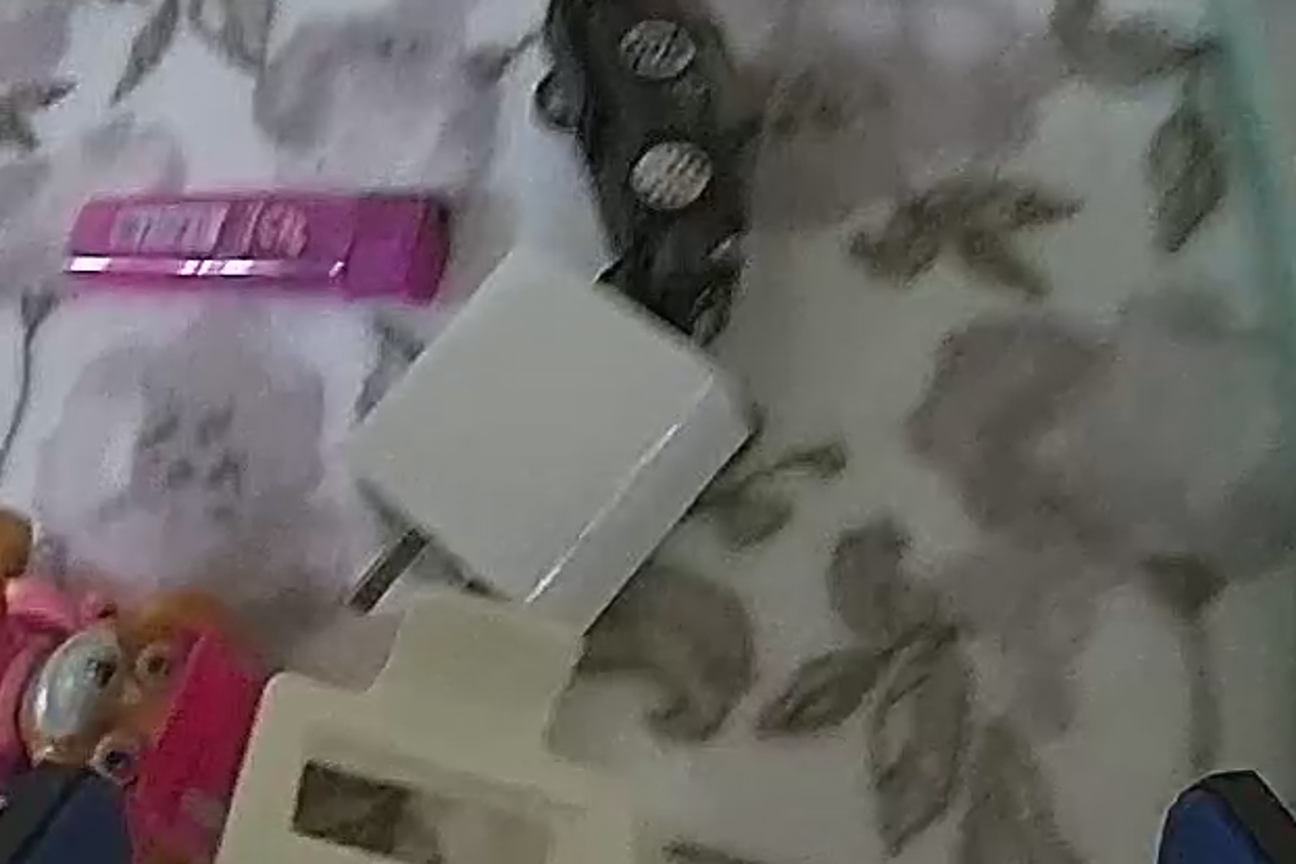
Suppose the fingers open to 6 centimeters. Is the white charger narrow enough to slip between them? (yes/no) Yes.
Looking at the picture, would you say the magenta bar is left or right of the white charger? Left.
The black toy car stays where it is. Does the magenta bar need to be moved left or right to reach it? Right.
